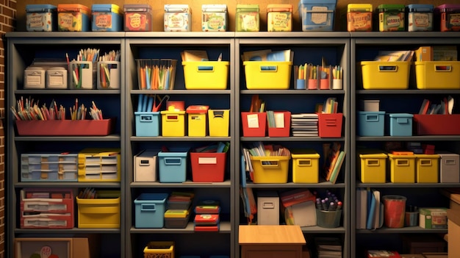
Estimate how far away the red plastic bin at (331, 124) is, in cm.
367.4
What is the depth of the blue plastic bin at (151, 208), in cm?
370.5
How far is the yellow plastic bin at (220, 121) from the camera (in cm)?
372.5
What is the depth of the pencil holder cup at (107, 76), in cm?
369.9
